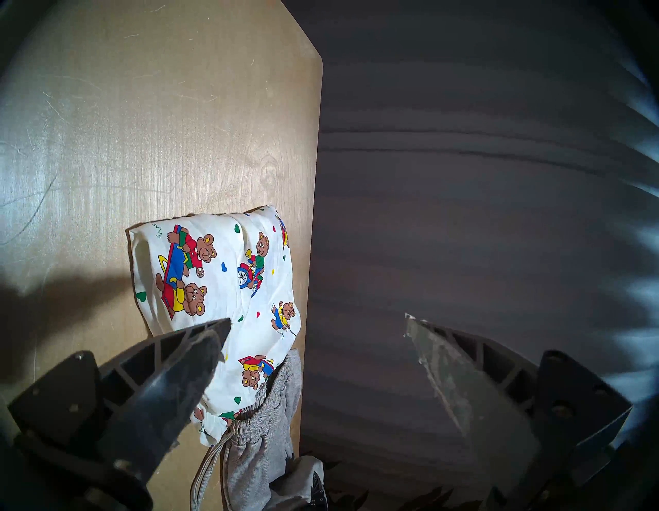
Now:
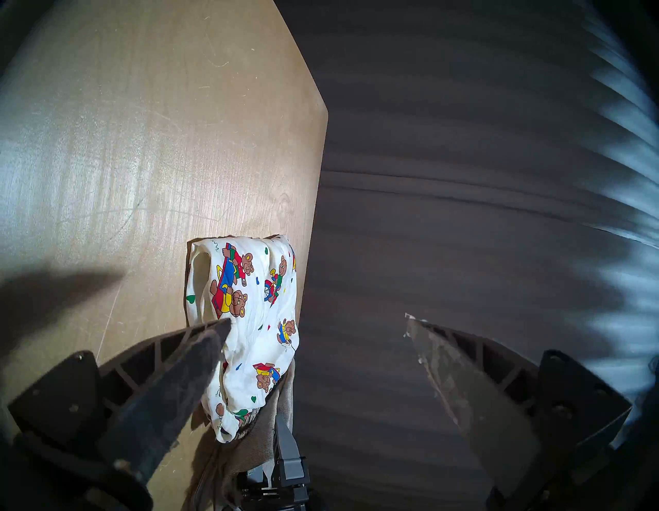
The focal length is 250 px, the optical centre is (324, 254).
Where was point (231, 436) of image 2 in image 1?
[215, 439]
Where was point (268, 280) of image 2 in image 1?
[244, 264]
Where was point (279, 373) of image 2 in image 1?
[273, 365]
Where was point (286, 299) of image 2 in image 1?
[278, 279]
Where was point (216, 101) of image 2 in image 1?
[149, 49]
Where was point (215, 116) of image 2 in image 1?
[149, 65]
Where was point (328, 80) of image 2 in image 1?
[330, 33]
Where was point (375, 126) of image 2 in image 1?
[385, 77]
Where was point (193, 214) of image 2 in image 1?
[130, 187]
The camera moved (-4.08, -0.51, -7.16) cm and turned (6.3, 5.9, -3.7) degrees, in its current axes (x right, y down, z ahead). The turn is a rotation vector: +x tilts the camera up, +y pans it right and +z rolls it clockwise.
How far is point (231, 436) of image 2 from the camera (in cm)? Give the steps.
Same point in image 1: (215, 439)
Lens distortion: too large to triangulate
Estimated depth ≈ 26.8 cm
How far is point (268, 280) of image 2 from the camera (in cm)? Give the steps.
Same point in image 1: (244, 264)
Lens distortion: small
Without the rotation = (244, 264) rotated by (-6.3, -5.9, 3.7) degrees = (212, 286)
Shift in x = 212 - 268 = -56 px
Pixels from centre = 212 - 324 = -112 px
Depth = (focal length × move right - pixels from centre × move ahead) / shift = (250 × (-4.08) - (-112) × (-7.16)) / (-56) = (-1020 - 801.92) / (-56) = -1821.92 / (-56) = 32.5 cm
